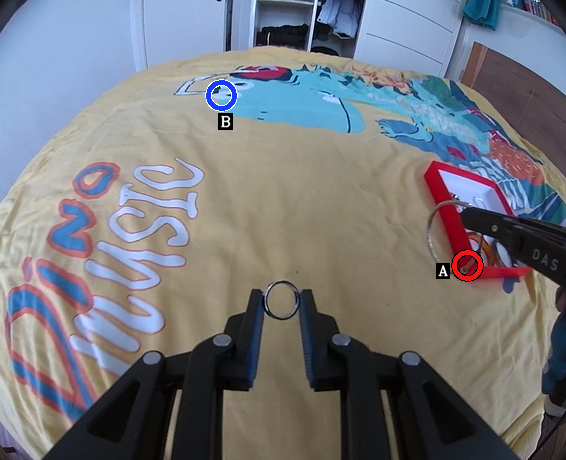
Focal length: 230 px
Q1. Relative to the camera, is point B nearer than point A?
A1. No.

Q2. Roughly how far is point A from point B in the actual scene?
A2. 582 mm.

